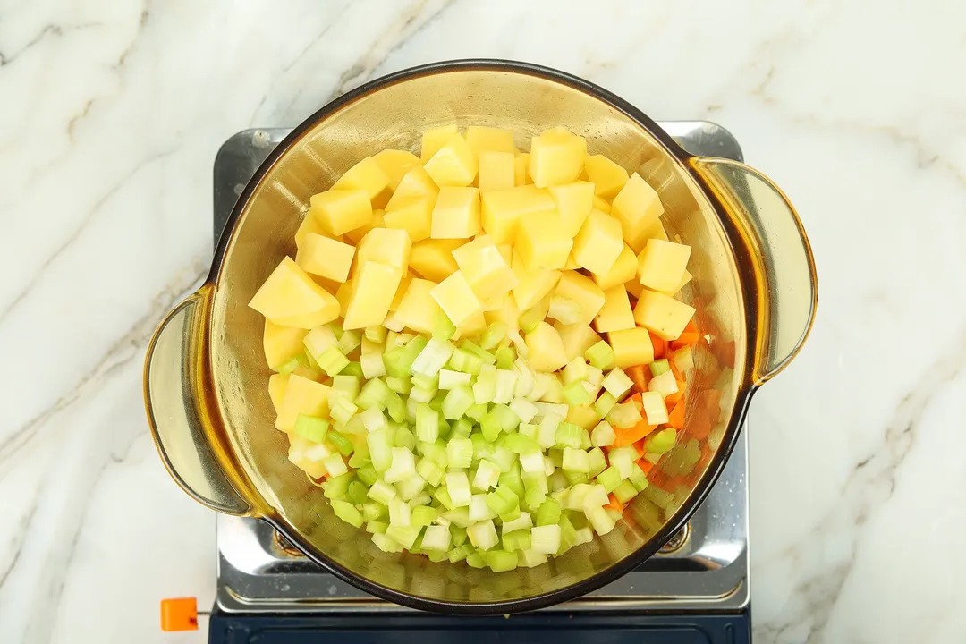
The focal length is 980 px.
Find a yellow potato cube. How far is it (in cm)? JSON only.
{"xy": [292, 295], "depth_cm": 43.9}
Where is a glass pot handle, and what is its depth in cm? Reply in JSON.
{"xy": [184, 409], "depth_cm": 43.0}
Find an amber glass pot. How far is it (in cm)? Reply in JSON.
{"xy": [395, 114], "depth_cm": 47.0}
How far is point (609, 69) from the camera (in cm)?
55.4
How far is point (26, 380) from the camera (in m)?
0.558
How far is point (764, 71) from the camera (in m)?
0.556
